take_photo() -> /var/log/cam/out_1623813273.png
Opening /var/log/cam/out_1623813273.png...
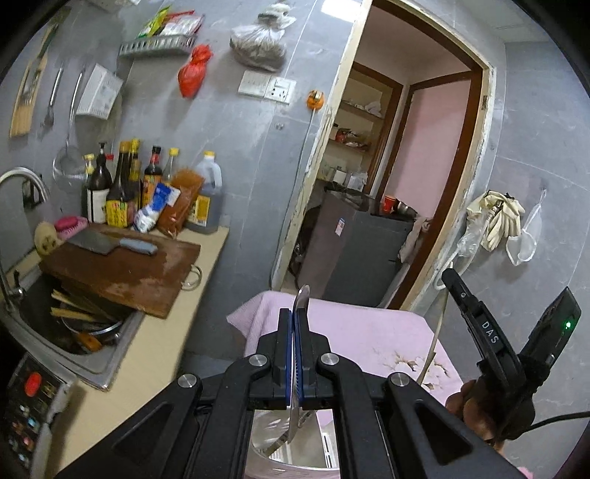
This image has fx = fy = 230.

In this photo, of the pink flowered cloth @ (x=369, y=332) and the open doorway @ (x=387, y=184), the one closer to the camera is the pink flowered cloth.
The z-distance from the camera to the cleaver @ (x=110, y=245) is 16.3 inches.
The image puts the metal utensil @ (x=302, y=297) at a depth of 5.1 inches.
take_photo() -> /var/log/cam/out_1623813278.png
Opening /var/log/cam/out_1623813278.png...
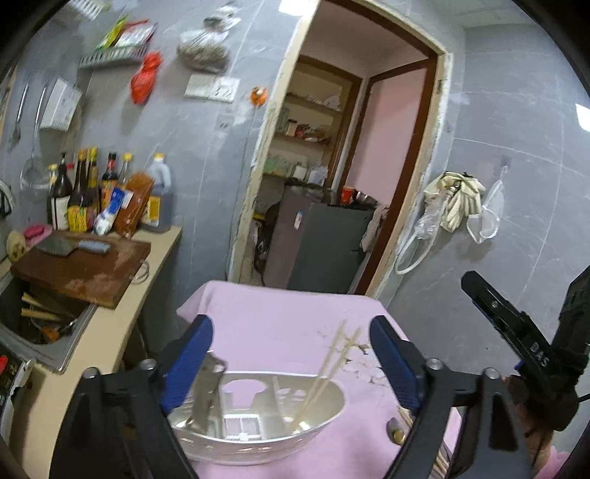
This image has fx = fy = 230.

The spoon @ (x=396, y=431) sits 10.0 inches from the camera.
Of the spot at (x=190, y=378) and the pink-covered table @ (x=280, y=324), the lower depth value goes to the spot at (x=190, y=378).
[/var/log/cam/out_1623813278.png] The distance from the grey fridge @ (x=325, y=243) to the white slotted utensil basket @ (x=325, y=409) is 46.2 inches.
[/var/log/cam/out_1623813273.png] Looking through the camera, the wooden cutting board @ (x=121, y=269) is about 14.7 inches away.
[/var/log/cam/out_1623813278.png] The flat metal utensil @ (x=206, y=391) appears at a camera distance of 6.9 inches.
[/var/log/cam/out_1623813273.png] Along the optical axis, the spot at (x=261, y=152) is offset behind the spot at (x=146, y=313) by 13.2 inches.
